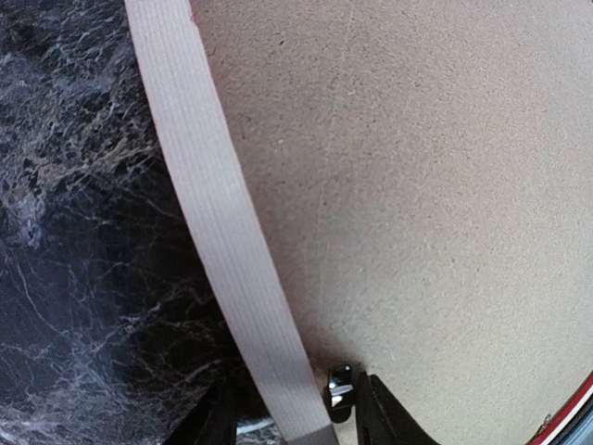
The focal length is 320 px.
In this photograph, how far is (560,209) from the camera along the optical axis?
12.5cm

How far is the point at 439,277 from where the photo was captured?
0.107 m

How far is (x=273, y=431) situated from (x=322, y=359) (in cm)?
3.6

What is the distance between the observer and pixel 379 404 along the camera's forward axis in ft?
0.232

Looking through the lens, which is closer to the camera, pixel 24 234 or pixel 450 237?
pixel 24 234

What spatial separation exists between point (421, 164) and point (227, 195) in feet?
0.214

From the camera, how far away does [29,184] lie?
7.2cm

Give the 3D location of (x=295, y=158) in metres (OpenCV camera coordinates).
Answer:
(0.002, -0.019, 0.091)

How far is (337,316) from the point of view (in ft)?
0.326

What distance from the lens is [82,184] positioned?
0.077 m

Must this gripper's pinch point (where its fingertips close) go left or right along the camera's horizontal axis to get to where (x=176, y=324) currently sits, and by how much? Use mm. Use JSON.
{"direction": "left", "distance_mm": 36}

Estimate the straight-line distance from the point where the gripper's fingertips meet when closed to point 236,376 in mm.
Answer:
20

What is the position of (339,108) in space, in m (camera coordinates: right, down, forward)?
(0.016, -0.035, 0.092)

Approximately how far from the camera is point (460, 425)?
12.4cm

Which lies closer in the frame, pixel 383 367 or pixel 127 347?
pixel 127 347

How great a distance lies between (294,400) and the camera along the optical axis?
3.45 inches

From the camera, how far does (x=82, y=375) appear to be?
0.082 metres

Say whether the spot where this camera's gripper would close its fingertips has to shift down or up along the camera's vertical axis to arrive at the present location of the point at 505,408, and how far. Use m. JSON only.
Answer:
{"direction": "down", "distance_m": 0.053}

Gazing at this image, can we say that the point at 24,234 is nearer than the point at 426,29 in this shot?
Yes

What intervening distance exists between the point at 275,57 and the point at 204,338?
0.088 metres

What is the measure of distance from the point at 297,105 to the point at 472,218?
0.078 metres

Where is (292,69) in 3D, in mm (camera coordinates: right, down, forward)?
(1, -46, 88)

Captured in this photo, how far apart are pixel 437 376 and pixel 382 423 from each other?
0.066m

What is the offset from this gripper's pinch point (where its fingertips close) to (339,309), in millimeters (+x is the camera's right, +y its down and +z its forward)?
(14, -26, 7)

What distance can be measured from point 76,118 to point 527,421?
283 mm
